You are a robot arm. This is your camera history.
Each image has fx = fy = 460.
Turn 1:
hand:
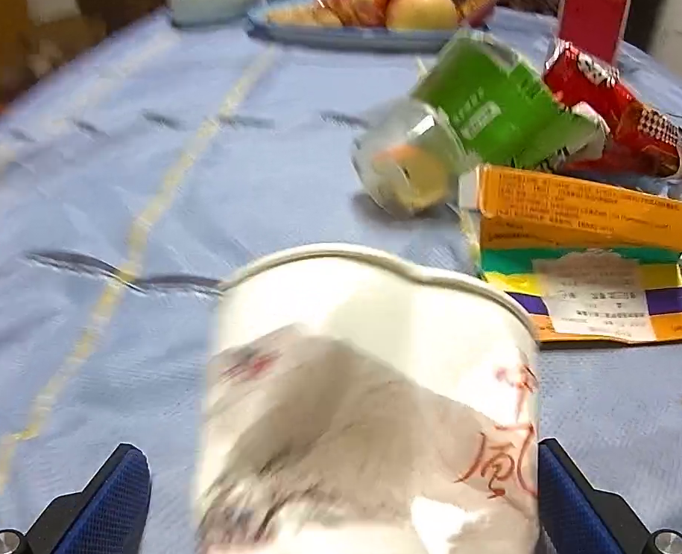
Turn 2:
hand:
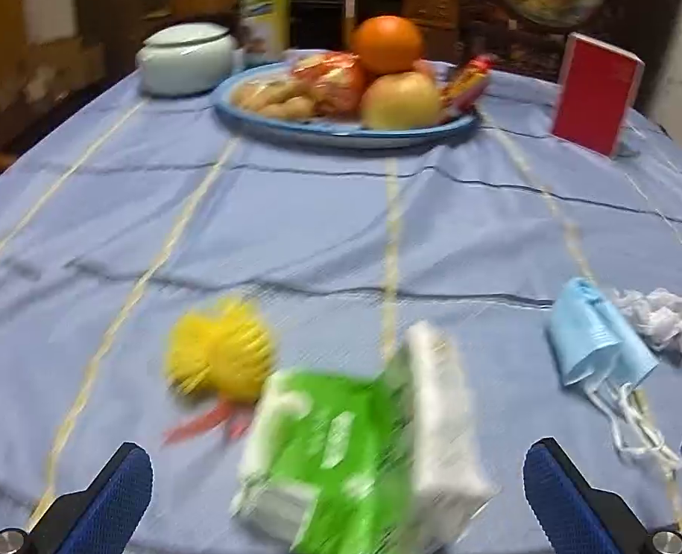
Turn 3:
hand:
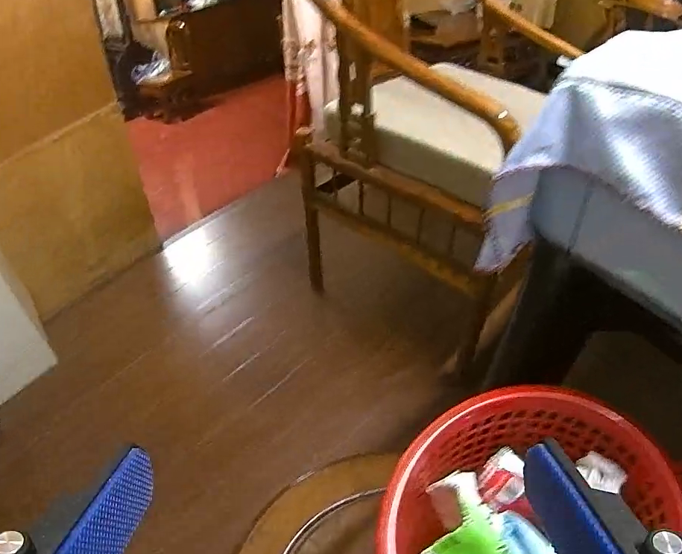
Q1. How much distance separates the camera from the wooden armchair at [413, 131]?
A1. 75.4 cm

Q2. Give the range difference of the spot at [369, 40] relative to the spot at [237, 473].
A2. -16.6 cm

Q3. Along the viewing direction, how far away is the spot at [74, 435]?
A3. 87.7 cm

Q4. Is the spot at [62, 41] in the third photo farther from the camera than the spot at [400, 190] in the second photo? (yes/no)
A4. yes

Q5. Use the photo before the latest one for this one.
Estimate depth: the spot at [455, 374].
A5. 14.4 cm

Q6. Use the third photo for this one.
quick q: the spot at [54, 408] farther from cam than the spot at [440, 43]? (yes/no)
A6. no

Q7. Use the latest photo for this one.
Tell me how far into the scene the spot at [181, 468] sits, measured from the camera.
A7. 82.6 cm

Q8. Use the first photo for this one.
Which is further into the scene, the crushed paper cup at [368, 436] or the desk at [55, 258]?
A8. the desk

